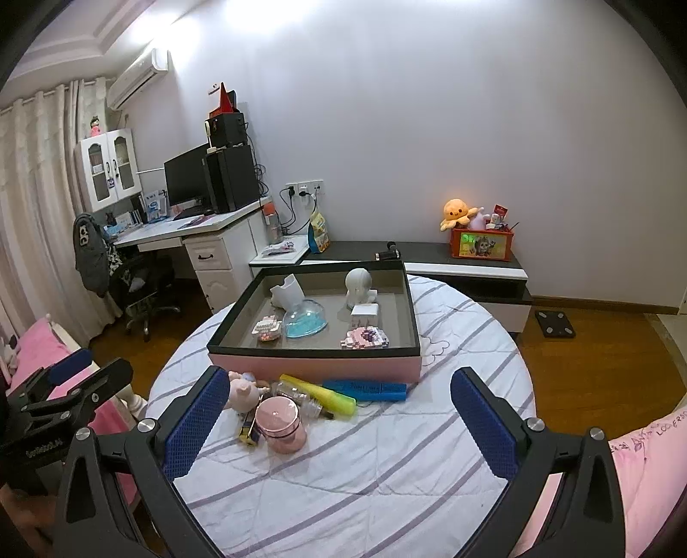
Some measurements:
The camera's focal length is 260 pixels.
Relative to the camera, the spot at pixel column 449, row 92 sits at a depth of 97.5 centimetres.
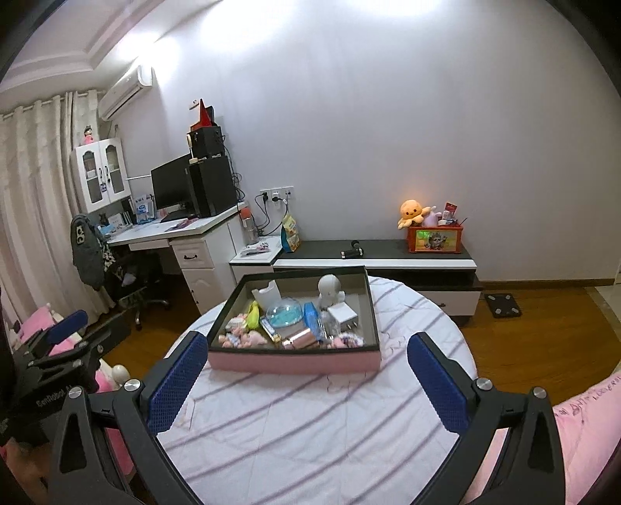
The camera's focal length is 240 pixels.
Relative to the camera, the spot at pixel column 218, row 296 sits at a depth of 143.2 centimetres.
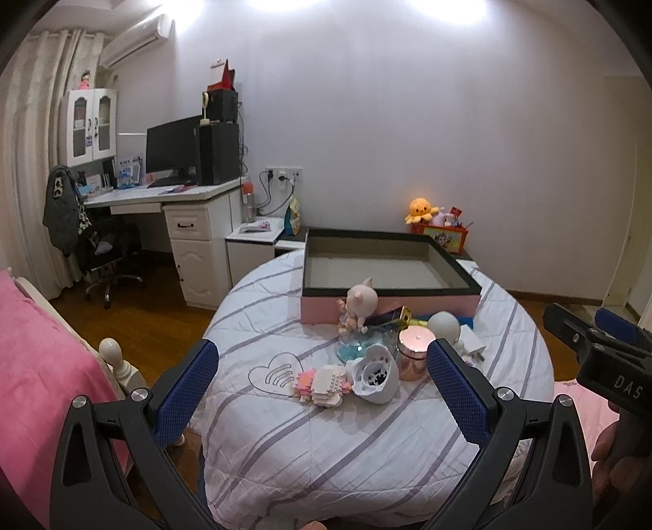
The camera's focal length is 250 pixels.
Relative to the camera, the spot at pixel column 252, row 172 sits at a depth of 153.9 centimetres.
